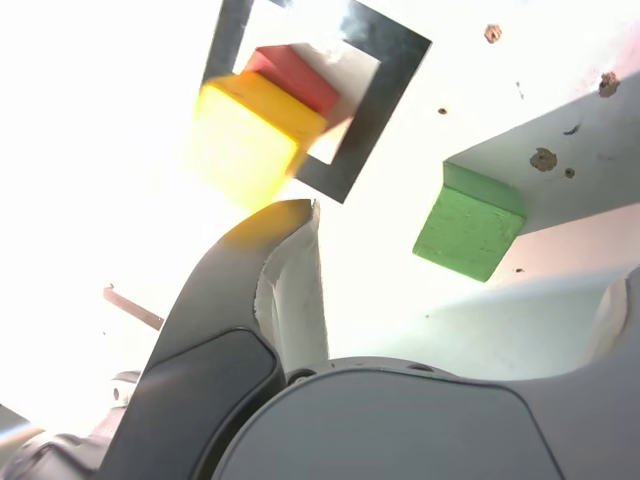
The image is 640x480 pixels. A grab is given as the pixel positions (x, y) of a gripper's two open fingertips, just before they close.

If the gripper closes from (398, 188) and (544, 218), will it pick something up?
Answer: Yes

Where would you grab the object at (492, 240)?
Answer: [[380, 217], [551, 227]]

